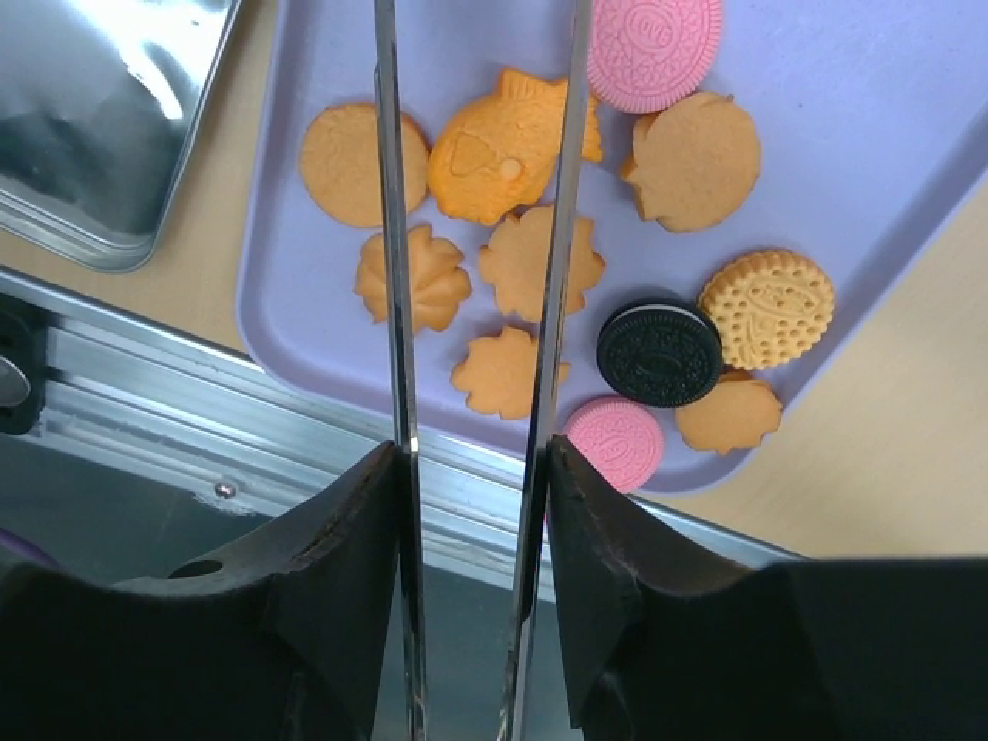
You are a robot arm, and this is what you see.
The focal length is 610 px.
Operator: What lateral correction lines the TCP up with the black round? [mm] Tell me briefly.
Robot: 66 mm to the right, roughly.
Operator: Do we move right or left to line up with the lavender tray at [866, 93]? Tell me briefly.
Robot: Going by the photo, right.
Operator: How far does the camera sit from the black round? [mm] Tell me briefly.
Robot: About 226 mm from the camera.
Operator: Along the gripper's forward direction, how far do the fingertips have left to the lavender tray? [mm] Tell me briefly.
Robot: 109 mm ahead.
